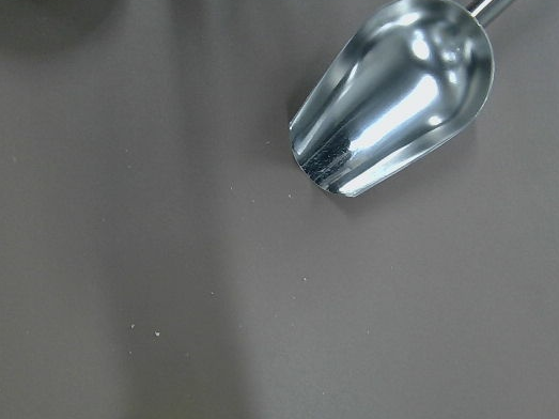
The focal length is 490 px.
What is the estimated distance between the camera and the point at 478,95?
33.1 cm

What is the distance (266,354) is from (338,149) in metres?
0.162

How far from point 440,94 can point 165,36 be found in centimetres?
20.5

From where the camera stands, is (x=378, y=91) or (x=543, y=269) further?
(x=543, y=269)

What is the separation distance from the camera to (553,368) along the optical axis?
1.194 ft

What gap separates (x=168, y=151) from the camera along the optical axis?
373 millimetres

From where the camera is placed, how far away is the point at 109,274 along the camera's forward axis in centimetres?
37.4

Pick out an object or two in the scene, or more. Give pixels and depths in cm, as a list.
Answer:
- scoop (396, 95): 34.1 cm

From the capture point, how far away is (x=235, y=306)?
1.218 ft

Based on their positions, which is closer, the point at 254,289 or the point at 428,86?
the point at 428,86

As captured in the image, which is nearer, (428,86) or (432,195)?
(428,86)

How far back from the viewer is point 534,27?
0.364 meters

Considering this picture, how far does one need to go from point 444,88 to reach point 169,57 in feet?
0.656

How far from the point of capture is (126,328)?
374mm

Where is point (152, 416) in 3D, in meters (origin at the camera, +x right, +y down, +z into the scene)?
(-0.096, 0.157, 0.373)

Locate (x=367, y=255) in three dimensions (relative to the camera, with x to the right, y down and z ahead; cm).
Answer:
(6.6, 3.5, 36.8)

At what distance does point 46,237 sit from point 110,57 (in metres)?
0.144

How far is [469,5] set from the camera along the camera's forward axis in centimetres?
33.2
